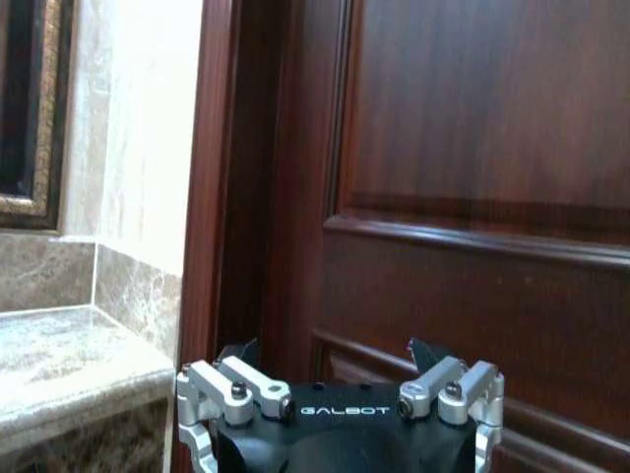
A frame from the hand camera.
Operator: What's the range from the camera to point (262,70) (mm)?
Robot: Approximately 540 mm
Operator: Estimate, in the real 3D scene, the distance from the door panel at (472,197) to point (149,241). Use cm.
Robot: Approximately 57.8 cm
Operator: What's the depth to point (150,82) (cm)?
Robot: Approximately 68.1 cm
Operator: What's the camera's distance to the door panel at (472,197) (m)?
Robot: Approximately 0.389 m
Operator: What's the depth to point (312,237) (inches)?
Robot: Approximately 20.7 in
